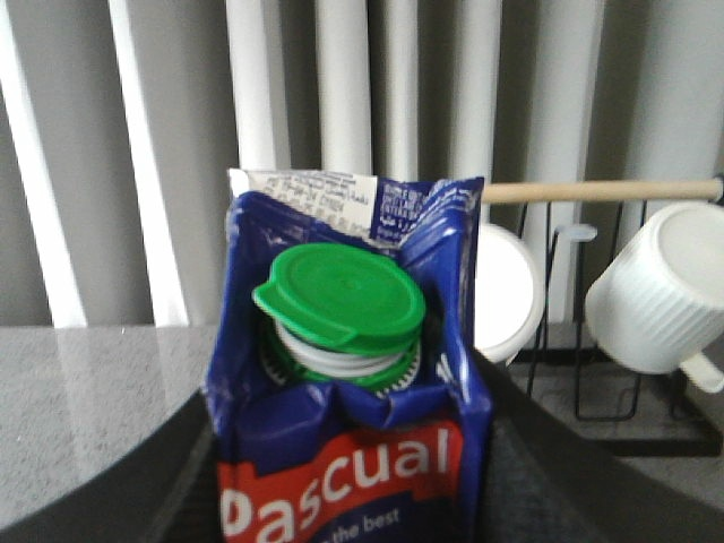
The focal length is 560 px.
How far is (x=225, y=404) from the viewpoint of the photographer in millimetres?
87

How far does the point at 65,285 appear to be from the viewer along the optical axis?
591 millimetres

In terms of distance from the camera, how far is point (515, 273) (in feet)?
1.065

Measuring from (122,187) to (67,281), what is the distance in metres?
0.113

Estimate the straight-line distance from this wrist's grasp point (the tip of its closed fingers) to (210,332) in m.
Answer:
0.497

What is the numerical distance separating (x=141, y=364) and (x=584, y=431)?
1.266 feet

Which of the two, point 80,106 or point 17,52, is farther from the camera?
point 80,106

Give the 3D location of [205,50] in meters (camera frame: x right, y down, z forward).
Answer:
(-0.152, -0.193, 0.545)

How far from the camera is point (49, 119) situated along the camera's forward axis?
540 mm

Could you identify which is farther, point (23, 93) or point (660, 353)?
point (23, 93)

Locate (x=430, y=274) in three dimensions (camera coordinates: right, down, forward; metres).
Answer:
(0.014, 0.005, 0.116)

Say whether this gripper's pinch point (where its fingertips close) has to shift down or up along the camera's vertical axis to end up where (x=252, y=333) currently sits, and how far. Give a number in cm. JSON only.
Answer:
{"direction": "up", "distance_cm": 1.8}

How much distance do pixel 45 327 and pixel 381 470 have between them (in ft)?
2.040

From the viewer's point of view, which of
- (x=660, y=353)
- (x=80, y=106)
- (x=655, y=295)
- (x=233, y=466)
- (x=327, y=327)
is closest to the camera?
(x=233, y=466)

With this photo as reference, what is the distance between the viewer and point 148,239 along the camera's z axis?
1.887 feet

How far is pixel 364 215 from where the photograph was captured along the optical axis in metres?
0.131

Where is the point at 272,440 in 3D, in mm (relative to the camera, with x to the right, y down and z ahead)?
(-13, 27, 79)

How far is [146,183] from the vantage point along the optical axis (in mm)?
552

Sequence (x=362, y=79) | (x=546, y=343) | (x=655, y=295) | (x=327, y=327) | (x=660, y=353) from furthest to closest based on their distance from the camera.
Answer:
(x=362, y=79), (x=546, y=343), (x=660, y=353), (x=655, y=295), (x=327, y=327)

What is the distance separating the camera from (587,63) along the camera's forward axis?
19.17 inches

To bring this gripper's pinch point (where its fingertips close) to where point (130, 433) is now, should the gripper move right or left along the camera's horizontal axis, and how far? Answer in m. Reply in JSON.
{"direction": "left", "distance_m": 0.176}

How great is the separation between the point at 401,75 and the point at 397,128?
4.6 cm

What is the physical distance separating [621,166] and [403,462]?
53.0 cm

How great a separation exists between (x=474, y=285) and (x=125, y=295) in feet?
1.919

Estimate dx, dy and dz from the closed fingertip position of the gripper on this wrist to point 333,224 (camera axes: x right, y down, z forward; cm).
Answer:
(-0.6, -3.9, 1.1)

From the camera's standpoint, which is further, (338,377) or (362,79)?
(362,79)

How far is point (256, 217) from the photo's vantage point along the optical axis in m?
0.120
